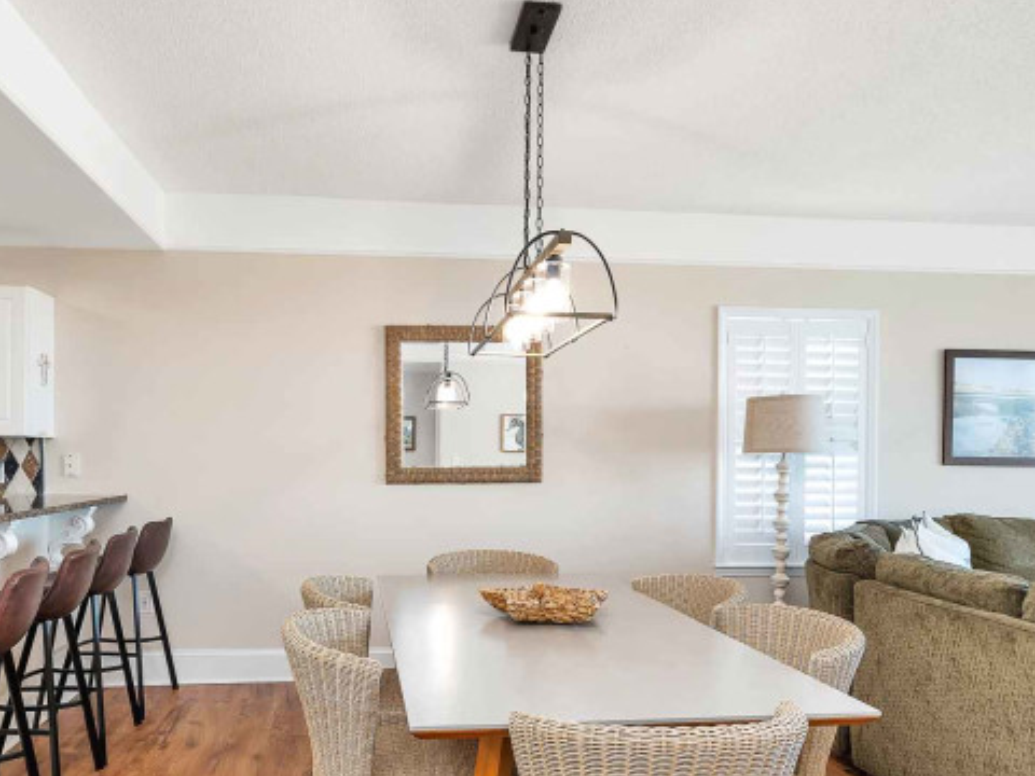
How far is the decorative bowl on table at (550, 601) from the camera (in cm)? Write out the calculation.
Edge pixels: (480, 596), (606, 598)
Physical size ≈ 36.6 cm
Size in the image = √((606 − 480)² + (598 − 596)²) = 126 px
Focal length ≈ 790 px
Depth = focal length × physical size ÷ size in the image = 790 × 36.6 ÷ 126 = 229.5 cm
